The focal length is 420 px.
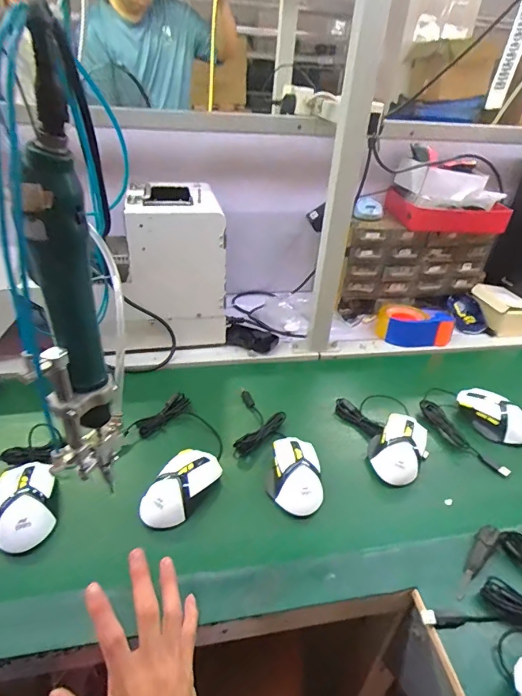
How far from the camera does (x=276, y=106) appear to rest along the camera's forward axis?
1045 mm

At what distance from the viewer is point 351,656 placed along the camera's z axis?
0.612 m

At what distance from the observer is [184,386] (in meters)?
0.795

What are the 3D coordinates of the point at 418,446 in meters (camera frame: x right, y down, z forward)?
(0.234, 0.147, 0.616)

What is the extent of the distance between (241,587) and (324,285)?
509mm

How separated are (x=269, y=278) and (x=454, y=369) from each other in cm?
49.3

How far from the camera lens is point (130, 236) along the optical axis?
680 mm

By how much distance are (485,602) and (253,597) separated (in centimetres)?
25.3

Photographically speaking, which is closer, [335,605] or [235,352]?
[335,605]

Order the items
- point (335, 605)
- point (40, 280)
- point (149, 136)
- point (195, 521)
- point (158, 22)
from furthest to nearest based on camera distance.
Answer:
point (158, 22) > point (149, 136) > point (195, 521) > point (335, 605) > point (40, 280)

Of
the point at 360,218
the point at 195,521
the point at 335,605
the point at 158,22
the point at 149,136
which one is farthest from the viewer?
the point at 158,22

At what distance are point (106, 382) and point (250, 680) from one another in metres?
0.521

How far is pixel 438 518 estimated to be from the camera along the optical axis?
0.552 metres

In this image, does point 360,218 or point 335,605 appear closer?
point 335,605

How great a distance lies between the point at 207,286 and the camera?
77.5cm

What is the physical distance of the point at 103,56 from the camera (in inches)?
49.00

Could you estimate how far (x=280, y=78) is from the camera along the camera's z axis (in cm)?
102.7

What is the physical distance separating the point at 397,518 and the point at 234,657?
31.7 cm

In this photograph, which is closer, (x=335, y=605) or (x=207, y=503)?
(x=335, y=605)

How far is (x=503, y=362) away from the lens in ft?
2.942

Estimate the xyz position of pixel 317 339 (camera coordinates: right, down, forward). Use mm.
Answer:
(115, -18, 839)

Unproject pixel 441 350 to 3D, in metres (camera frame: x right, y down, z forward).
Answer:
(0.385, 0.006, 0.887)

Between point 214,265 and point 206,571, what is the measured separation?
492 millimetres
